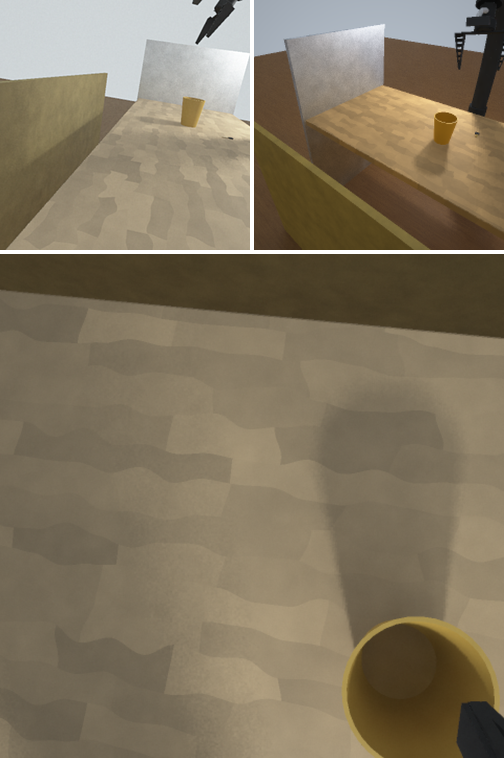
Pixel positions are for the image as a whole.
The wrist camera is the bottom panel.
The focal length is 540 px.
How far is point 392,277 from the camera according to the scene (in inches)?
32.43

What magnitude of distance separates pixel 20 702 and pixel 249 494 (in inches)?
10.56

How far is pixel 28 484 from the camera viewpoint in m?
0.497

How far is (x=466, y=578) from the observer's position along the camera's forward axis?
431mm

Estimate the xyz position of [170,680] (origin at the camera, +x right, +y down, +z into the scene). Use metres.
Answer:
(-0.068, 0.147, 0.460)

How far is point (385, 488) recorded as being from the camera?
1.470 ft

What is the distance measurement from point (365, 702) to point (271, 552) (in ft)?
0.461

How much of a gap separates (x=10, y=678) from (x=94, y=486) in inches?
7.18

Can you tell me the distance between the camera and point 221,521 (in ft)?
1.531

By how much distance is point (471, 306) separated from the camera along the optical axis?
86.7 centimetres

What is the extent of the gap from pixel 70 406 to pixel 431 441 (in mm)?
320

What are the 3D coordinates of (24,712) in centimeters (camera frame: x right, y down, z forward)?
(-19.6, 17.8, 47.6)

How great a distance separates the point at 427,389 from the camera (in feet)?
1.479

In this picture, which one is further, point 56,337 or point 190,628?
point 56,337

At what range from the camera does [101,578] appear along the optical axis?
1.568 ft

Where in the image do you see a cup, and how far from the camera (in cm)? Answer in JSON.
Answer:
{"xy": [414, 687], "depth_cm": 42.5}
